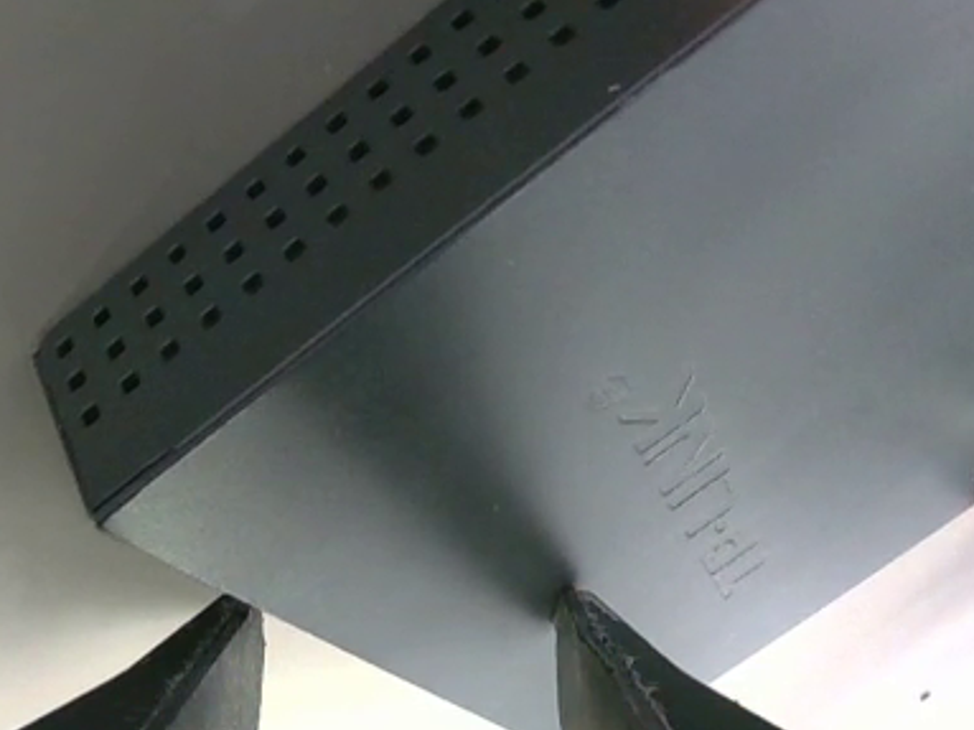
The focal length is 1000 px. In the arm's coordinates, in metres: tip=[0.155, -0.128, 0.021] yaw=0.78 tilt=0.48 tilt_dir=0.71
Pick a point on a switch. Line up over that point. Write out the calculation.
Switch: at (588, 354)
Where the gripper would land: (403, 610)
Error right in the image ≈ 0.018 m
Error up in the image ≈ 0.054 m
Image right, in the arm's axes = (cos(yaw), sin(yaw)) = (cos(0.78), sin(0.78)) = (0.711, 0.703)
Image up, in the arm's axes = (-sin(yaw), cos(yaw)) = (-0.703, 0.711)
Move = error right · image right + error up · image up = 0.018 · (0.711, 0.703) + 0.054 · (-0.703, 0.711) = (-0.025, 0.051) m
New position = tip + move = (0.155, -0.128) + (-0.025, 0.051) = (0.130, -0.077) m
Distance to move = √((-0.025)² + 0.051²) = 0.057 m
Lined up to begin with (within 0.02 m)? 0.057 ≥ 0.02, so no
